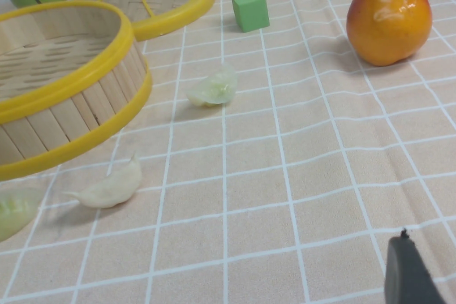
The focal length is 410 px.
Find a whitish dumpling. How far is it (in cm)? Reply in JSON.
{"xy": [110, 188], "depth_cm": 30.1}
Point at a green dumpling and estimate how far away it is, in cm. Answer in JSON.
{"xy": [213, 88], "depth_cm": 39.4}
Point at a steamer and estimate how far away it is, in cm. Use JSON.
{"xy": [58, 89], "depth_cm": 32.8}
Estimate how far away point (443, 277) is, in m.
0.23
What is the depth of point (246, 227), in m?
0.28
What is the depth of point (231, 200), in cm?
30.0
